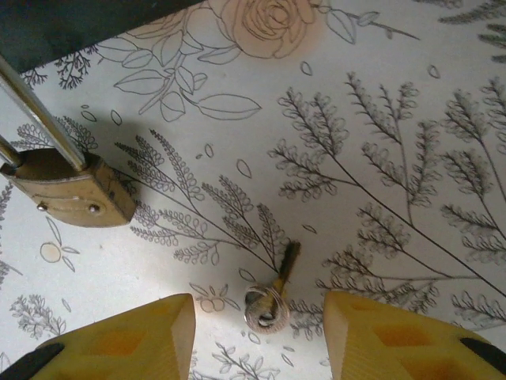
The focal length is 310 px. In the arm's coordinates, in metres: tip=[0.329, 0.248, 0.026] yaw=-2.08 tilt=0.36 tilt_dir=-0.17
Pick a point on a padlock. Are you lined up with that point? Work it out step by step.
Padlock: at (67, 195)
Where the gripper would land: (263, 289)
Offset right in the picture: about -0.054 m
Offset up in the picture: about 0.035 m
Picture right, in the arm's axes = (cos(yaw), sin(yaw)) = (cos(-2.08), sin(-2.08)) = (-0.487, -0.873)
Picture up, in the arm's axes = (-sin(yaw), cos(yaw)) = (0.873, -0.487)
Move = offset right * picture right + offset up * picture up = -0.054 * (-0.487, -0.873) + 0.035 * (0.873, -0.487) = (0.057, 0.030) m
Target = tip + move = (0.329, 0.248) + (0.057, 0.030) = (0.386, 0.278) m
Length of the move = sqrt(0.057^2 + 0.030^2) = 0.064 m
Lined up (within 0.02 m)? 0.064 >= 0.02, so no
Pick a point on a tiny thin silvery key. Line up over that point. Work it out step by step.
Tiny thin silvery key: at (269, 294)
Where the gripper would land: (263, 289)
Offset right in the picture: about 0.002 m
Offset up in the picture: about -0.001 m
Picture right, in the arm's axes = (cos(yaw), sin(yaw)) = (cos(-2.08), sin(-2.08)) = (-0.487, -0.873)
Picture up, in the arm's axes = (-sin(yaw), cos(yaw)) = (0.873, -0.487)
Move = offset right * picture right + offset up * picture up = 0.002 * (-0.487, -0.873) + (-0.001) * (0.873, -0.487) = (-0.002, -0.001) m
Target = tip + move = (0.329, 0.248) + (-0.002, -0.001) = (0.327, 0.247) m
Length of the move = sqrt((-0.002)^2 + (-0.001)^2) = 0.002 m
Lined up before the move (within 0.02 m)? 0.002 < 0.02, so yes
